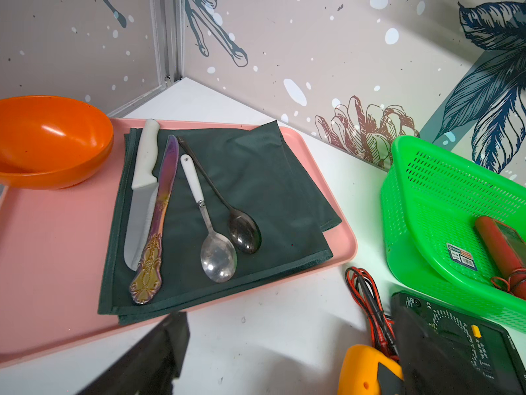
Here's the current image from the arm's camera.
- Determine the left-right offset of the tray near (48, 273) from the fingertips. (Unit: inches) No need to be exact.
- 9 in left, approximately.
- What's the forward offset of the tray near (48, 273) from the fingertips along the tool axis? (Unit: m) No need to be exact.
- Around 0.08 m forward.
